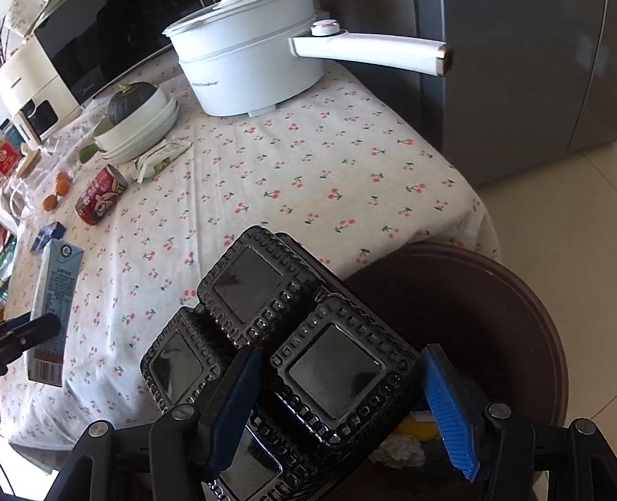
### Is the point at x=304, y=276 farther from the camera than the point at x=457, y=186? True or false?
false

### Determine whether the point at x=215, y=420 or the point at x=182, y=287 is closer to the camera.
point at x=215, y=420

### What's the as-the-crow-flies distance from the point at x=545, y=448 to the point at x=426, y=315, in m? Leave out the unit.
0.297

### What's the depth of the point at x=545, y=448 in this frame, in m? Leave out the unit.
0.051

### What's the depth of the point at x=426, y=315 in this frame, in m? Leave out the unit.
0.337

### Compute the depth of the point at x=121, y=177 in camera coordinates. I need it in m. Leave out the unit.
0.414

